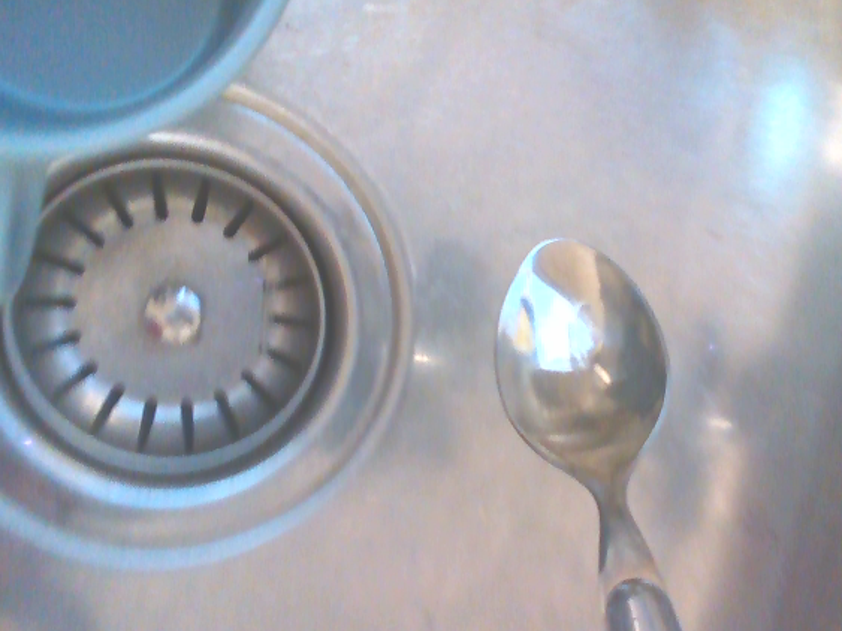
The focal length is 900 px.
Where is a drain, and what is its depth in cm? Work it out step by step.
Pixel: (165, 338)
Opposite edges: (121, 470), (221, 171)
Apparent size = sqrt((221 - 121)^2 + (470 - 171)^2) = 315 px
Actual size: about 8.2 cm
Depth = focal length * actual size / apparent size = 900 * 8.2 / 315 = 23.4 cm
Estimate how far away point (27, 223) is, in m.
0.17
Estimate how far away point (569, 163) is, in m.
0.25
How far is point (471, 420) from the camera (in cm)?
24.9
